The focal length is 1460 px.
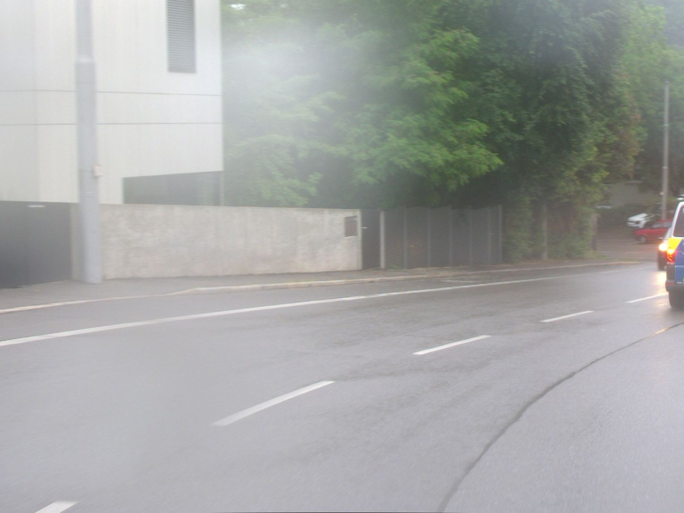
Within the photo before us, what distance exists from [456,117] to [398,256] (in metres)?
4.47

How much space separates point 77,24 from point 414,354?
13.1 meters

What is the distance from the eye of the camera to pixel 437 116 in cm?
3740

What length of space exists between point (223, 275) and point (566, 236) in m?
25.7

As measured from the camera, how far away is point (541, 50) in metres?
38.9

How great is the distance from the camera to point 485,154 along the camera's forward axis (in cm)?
3779

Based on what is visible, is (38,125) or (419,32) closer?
(38,125)

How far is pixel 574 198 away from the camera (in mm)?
49263

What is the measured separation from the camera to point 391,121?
38228mm

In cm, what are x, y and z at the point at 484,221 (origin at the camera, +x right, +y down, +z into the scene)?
(426, -104, 4402)

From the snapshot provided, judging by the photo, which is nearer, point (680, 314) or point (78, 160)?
point (680, 314)

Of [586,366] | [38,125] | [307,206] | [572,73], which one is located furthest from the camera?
[572,73]

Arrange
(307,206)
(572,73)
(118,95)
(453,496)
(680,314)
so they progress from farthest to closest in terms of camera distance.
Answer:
1. (572,73)
2. (307,206)
3. (118,95)
4. (680,314)
5. (453,496)

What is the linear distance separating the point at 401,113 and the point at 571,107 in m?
4.92

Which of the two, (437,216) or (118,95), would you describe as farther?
(437,216)

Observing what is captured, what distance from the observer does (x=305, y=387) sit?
44.5 feet

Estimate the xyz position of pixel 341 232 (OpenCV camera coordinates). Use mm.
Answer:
(-7, -563, 34224)

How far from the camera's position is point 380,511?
798cm

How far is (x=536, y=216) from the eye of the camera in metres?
47.5

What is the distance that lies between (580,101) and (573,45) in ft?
4.99

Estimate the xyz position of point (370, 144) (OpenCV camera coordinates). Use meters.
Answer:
(0.72, -2.84, 37.28)

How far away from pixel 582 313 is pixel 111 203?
806 centimetres

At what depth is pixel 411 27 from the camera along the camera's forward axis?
125 feet
